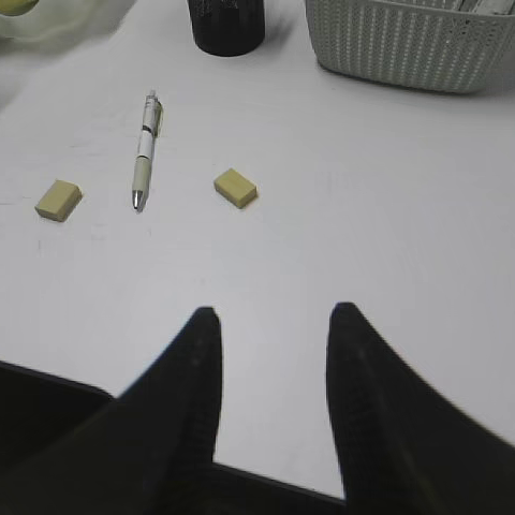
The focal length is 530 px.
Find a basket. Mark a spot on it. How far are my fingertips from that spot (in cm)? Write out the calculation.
Where the fingertips would meet: pixel (277, 348), depth ≈ 12.1 cm
Basket: pixel (412, 43), depth ≈ 44.5 cm
Ahead = object depth − fingertip depth = 44.5 − 12.1 = 32.4 cm
Right of the fingertips ≈ 11.0 cm
Down from the fingertips ≈ -18.9 cm
Total distance = √(ahead² + right² + down²) = √(32.4² + 11.0² + (-18.9)²) = 39.1 cm
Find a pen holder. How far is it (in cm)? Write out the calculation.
Position in the image: (229, 27)
Opposite edges: (192, 28), (264, 28)
Apparent size = 264 − 192 = 72 px
Actual size ≈ 7.2 cm
Distance = focal length × actual size ÷ apparent size = 530 × 7.2 ÷ 72 = 53.0 cm
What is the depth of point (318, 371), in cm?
33.6
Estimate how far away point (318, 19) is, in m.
0.47
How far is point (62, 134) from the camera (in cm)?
47.2
